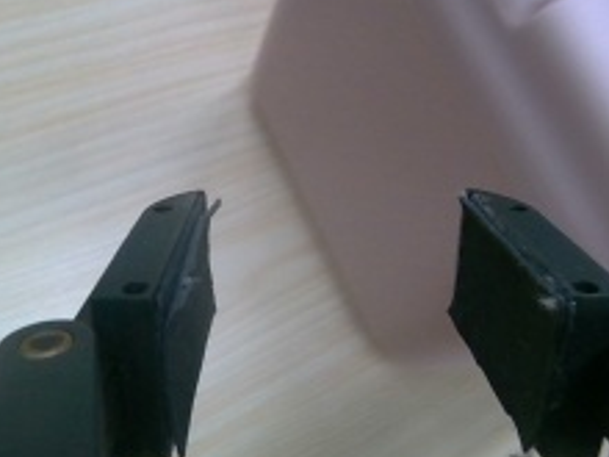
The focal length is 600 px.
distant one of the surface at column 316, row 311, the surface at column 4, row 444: surface at column 316, row 311
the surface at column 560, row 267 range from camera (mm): 78
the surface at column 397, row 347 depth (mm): 236
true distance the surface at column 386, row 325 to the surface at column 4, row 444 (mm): 187
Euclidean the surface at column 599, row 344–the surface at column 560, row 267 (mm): 10
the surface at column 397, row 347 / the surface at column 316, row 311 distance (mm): 34
